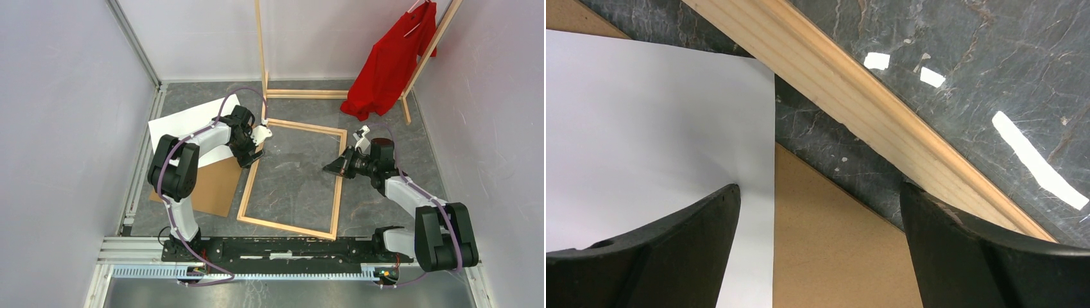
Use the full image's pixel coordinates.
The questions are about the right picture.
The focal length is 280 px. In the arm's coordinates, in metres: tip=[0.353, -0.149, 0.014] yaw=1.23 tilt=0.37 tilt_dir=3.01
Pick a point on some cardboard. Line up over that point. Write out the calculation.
Cardboard: pixel (835, 243)
Going straight down, the gripper lands at: (818, 188)
Offset right in the picture: about 0.009 m
Offset up in the picture: about -0.044 m
Picture right, in the arm's axes = (cos(yaw), sin(yaw)) = (cos(1.23), sin(1.23)) = (0.334, 0.942)
Picture up, in the arm's axes = (-sin(yaw), cos(yaw)) = (-0.942, 0.334)
Move = offset right * picture right + offset up * picture up = 0.009 * (0.334, 0.942) + (-0.044) * (-0.942, 0.334) = (0.044, -0.006) m
New position = tip + move = (0.353, -0.149) + (0.044, -0.006) = (0.397, -0.155) m
Length of the move = sqrt(0.044^2 + (-0.006)^2) = 0.044 m
Lined up before the move (within 0.02 m)? 0.044 >= 0.02, so no
